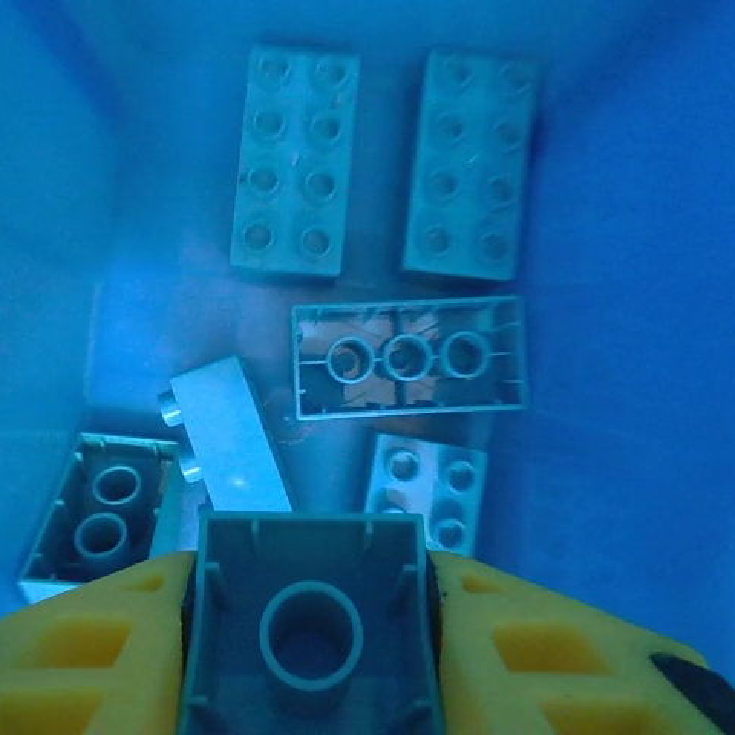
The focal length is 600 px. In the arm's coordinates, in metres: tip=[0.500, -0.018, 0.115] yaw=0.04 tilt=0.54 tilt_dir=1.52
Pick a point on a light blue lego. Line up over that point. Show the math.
Light blue lego: pixel (310, 570)
Going straight down, the gripper lands at: (311, 585)
Offset right in the picture ≈ -0.001 m
Offset up in the picture ≈ 0.005 m
Picture right, in the arm's axes = (cos(yaw), sin(yaw)) = (cos(0.04), sin(0.04)) = (0.999, 0.040)
Picture up, in the arm's axes = (-sin(yaw), cos(yaw)) = (-0.040, 0.999)
Move = offset right · picture right + offset up · picture up = -0.001 · (0.999, 0.040) + 0.005 · (-0.040, 0.999) = (-0.001, 0.005) m
New position = tip + move = (0.500, -0.018) + (-0.001, 0.005) = (0.499, -0.013) m
Length of the move = √((-0.001)² + 0.005²) = 0.005 m
Already lined up (within 0.02 m)? 0.005 < 0.02, so yes
